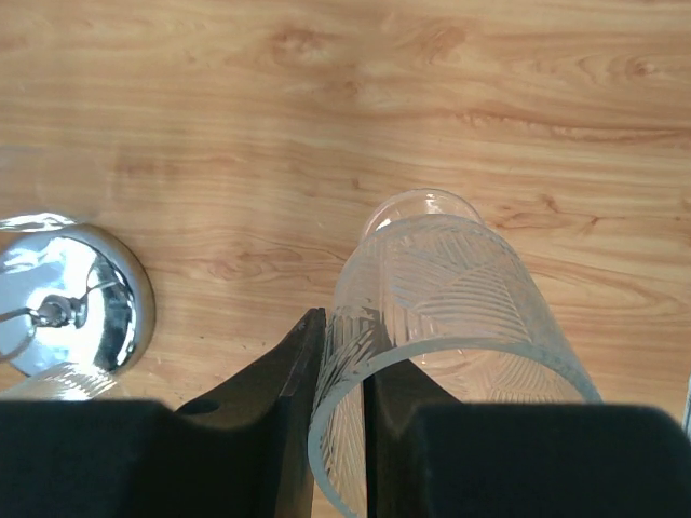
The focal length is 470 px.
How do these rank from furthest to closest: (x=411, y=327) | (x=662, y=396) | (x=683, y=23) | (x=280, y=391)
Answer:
(x=662, y=396) → (x=683, y=23) → (x=411, y=327) → (x=280, y=391)

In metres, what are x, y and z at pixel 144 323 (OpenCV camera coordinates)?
(-0.174, 0.056, 0.407)

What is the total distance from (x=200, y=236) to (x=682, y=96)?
40.9 cm

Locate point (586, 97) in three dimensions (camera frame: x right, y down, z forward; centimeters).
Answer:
(19.2, -12.9, 36.0)

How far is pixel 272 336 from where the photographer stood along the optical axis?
0.41 m

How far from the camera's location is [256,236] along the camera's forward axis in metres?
0.40

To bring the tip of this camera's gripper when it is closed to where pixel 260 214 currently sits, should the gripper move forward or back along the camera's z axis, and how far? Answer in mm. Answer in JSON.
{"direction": "forward", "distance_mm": 247}

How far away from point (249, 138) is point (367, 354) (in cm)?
32.0

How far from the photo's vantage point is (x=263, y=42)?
0.38 meters

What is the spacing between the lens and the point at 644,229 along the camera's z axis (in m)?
0.37

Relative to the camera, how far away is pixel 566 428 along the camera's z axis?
0.106 ft

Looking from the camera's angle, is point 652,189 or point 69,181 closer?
point 652,189

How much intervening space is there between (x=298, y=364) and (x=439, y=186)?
30.7 centimetres

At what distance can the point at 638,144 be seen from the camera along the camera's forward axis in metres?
0.36

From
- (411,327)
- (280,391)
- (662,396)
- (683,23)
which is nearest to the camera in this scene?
(280,391)

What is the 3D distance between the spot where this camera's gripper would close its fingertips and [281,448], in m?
0.08

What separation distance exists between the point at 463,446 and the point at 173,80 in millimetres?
417

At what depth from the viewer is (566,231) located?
376mm

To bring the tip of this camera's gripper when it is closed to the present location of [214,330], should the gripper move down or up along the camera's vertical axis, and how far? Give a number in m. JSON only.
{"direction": "down", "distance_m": 0.045}

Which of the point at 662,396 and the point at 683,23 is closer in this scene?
the point at 683,23

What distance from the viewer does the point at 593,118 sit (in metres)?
0.36

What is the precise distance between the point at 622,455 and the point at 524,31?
39.8cm

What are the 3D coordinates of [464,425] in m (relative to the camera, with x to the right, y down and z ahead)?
(0.008, 0.012, 0.033)

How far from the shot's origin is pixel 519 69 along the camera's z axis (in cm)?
36.1

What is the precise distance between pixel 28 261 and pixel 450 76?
15.08 inches

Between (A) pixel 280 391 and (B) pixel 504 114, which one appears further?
(B) pixel 504 114

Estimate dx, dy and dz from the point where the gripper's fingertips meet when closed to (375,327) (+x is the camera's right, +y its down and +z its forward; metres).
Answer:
(0.008, -0.002, -0.036)
